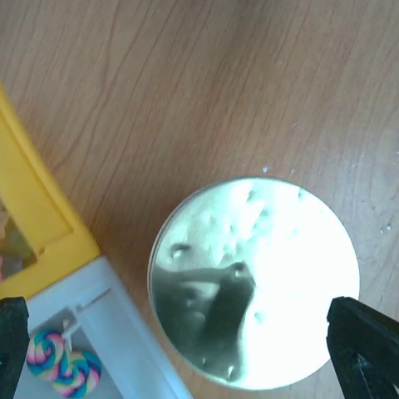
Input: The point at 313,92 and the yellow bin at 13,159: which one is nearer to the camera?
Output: yellow bin at 13,159
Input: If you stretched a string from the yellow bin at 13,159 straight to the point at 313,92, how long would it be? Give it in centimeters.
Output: 17.6
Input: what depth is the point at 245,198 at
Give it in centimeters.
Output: 12.7
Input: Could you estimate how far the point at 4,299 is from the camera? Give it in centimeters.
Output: 8.4
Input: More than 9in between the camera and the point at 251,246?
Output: no
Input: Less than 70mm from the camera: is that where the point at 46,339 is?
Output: no
